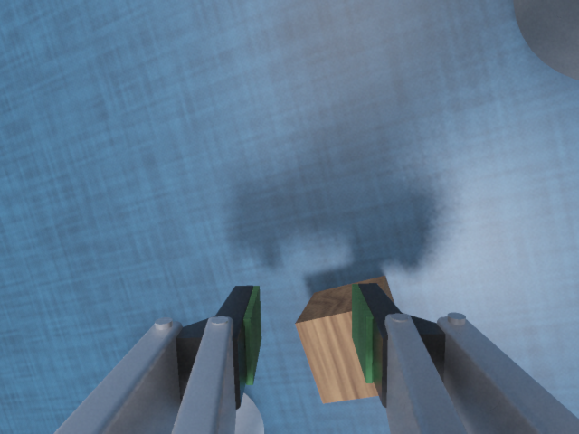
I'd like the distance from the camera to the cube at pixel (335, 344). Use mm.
149mm
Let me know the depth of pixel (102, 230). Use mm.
214mm
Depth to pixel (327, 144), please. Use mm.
172mm
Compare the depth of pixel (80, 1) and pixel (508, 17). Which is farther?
pixel (80, 1)
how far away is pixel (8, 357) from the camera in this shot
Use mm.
253mm
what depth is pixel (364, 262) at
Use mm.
176mm
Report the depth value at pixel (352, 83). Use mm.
165mm
